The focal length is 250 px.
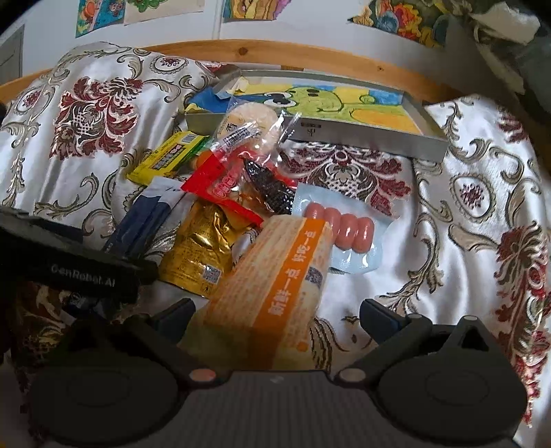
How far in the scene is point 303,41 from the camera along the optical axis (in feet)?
1.445

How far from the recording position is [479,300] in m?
0.159

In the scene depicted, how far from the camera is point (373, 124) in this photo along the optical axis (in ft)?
1.113

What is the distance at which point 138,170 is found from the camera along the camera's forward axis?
252 millimetres

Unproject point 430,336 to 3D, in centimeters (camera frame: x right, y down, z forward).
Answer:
(5.5, 3.5, 7.5)

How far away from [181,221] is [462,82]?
66.7cm

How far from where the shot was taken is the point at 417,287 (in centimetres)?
18.8

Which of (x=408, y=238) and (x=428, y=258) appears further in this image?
(x=408, y=238)

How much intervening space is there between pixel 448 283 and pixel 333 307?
0.099m

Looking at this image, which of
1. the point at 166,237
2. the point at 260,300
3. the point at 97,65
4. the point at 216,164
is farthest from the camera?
the point at 97,65

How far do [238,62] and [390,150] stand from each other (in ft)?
1.227

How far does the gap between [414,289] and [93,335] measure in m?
0.214

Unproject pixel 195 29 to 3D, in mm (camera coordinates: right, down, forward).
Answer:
(-202, -509, 440)

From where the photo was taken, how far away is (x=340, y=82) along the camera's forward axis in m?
0.433

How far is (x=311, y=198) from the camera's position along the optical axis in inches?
8.57

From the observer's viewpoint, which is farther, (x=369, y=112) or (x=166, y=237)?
(x=369, y=112)

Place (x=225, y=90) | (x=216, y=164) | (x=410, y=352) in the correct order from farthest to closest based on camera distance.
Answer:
(x=225, y=90)
(x=216, y=164)
(x=410, y=352)

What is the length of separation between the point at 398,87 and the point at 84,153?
1.821 feet

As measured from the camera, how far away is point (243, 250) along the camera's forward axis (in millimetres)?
212

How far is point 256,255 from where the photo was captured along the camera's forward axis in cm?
13.6

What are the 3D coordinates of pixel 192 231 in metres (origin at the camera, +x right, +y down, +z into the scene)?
(-0.072, -0.006, 0.206)

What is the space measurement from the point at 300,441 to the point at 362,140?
304mm

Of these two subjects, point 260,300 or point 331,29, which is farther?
point 331,29
